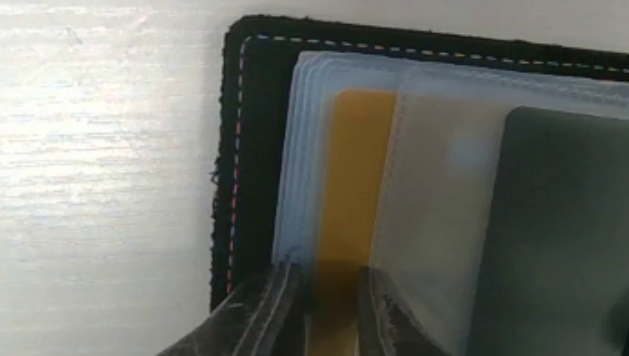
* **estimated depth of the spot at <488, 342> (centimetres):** 16
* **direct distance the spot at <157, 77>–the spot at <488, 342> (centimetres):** 8
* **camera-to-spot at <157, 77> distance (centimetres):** 14
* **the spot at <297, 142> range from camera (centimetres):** 14
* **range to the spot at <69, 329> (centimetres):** 16
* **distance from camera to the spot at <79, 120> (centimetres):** 15
